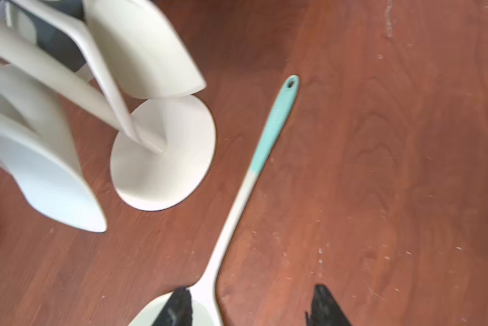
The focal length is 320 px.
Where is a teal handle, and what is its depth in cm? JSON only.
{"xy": [284, 101], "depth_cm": 34.4}
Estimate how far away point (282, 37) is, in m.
0.39
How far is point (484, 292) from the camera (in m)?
0.24
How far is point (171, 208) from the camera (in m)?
0.34
